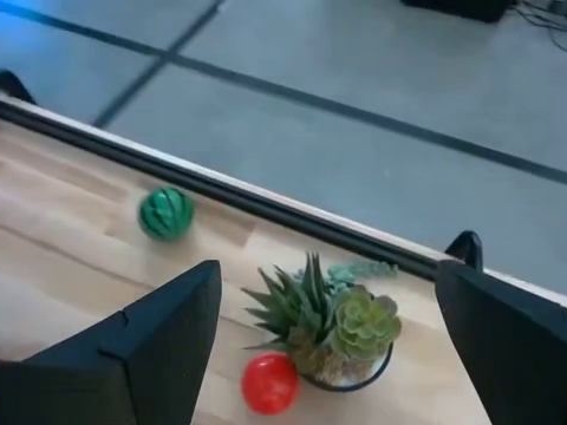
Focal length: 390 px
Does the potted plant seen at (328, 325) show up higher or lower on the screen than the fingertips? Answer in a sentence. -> In the frame, the potted plant seen at (328, 325) appears lower than the fingertips.
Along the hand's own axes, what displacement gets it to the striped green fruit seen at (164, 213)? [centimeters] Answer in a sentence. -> Using the gripper's own axes, the move from the fingertips to the striped green fruit seen at (164, 213) is 16 centimeters to the left, 9 centimeters down and 30 centimeters forward.
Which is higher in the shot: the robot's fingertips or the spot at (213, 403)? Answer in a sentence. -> The robot's fingertips are higher in the shot.
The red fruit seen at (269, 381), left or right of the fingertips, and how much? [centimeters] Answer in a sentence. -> The arm's lateral step to align the jaws with the red fruit seen at (269, 381) is 4 centimeters to the left.
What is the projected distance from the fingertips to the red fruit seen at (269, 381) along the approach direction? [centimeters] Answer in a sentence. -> The gripper's remaining advance to be level with the red fruit seen at (269, 381) is 17 centimeters.
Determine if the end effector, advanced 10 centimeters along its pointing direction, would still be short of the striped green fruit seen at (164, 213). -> yes
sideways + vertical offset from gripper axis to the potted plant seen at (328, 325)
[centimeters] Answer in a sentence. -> Aligning the claw with the potted plant seen at (328, 325) in the end effector's frame takes 1 centimeter to the right and 15 centimeters down.
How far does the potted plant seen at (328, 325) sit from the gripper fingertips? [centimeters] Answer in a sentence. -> The potted plant seen at (328, 325) is located 24 centimeters from the end effector's fingertips.
